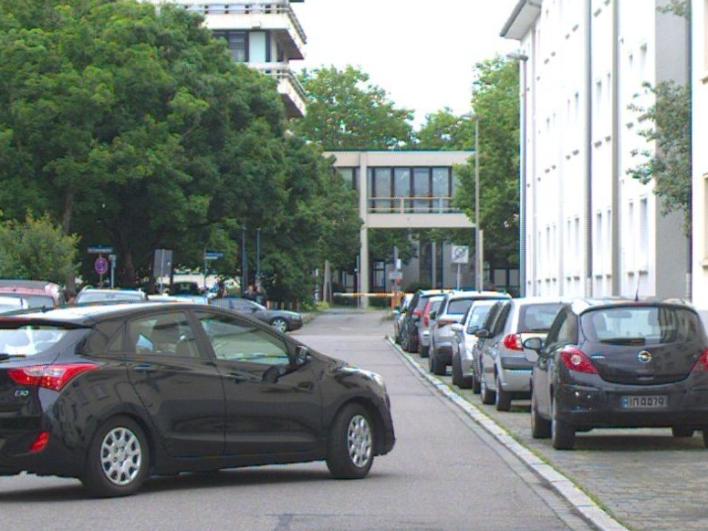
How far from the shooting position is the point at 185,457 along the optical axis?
2339cm

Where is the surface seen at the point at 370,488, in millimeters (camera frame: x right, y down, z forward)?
(126, 1676, 23600)

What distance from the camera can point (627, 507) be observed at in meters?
21.7

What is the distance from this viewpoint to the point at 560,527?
65.4ft

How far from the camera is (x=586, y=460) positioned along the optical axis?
27.7 meters

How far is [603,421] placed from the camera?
2972 centimetres

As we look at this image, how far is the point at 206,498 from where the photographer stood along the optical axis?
22.5m

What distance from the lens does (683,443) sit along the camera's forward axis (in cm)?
3099

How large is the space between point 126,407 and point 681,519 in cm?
429

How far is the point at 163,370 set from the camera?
76.2 ft

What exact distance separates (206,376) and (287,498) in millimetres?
1312

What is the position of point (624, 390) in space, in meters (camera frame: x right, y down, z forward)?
(2.56, 1.18, 29.55)

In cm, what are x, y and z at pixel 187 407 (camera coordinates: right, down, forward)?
(-123, 104, 2313)

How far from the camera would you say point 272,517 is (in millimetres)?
20735
